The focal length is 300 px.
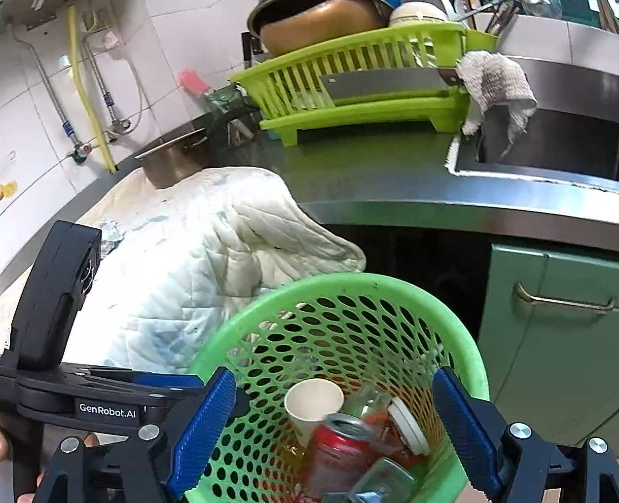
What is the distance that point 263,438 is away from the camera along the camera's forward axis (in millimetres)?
319

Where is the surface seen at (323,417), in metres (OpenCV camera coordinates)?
(0.013, 0.183, 0.301)

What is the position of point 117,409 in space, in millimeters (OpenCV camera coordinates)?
(-86, 65, 100)

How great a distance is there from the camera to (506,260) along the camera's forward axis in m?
0.261

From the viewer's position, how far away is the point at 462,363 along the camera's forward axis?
7.78 inches

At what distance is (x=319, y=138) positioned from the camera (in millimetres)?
564

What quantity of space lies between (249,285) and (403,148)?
11.81 inches

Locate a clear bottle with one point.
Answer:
(382, 488)

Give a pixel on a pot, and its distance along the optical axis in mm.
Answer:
[175,158], 609 mm

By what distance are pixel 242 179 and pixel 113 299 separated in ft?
0.804

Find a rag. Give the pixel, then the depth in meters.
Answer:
(498, 84), 0.279 meters

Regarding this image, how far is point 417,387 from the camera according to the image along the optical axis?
0.316m

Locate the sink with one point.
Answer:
(579, 148)

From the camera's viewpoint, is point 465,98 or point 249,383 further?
point 465,98

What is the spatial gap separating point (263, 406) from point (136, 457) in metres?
0.311

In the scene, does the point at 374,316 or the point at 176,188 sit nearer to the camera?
the point at 374,316

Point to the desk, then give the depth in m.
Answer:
[382,188], 0.319 m

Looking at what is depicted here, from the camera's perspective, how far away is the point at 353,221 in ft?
1.085

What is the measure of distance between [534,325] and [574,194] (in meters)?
0.163

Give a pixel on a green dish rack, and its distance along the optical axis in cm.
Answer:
(374, 111), 43.3 cm

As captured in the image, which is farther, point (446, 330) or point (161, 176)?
point (161, 176)

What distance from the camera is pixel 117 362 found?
0.257 meters

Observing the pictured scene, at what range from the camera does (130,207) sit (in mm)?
668
